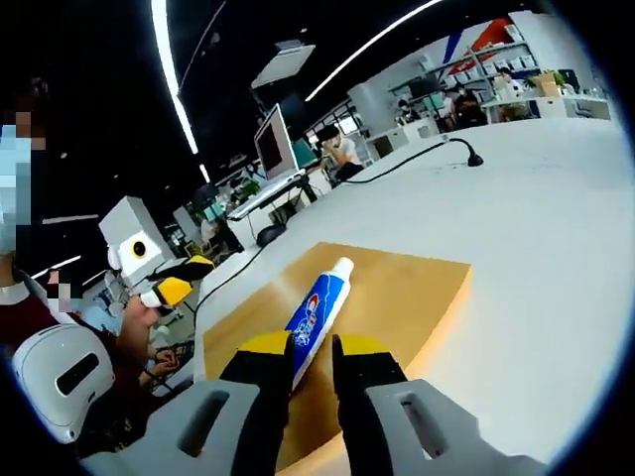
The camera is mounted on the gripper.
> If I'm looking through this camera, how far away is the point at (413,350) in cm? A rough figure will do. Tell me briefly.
Around 10 centimetres.
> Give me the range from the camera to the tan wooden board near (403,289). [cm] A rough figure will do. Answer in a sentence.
The camera is 14 centimetres from the tan wooden board near (403,289).
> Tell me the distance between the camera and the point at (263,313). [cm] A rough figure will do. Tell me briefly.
Approximately 21 centimetres.
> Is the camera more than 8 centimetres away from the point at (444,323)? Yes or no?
Yes.
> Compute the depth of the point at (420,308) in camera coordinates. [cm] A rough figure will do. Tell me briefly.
Depth: 12 centimetres.
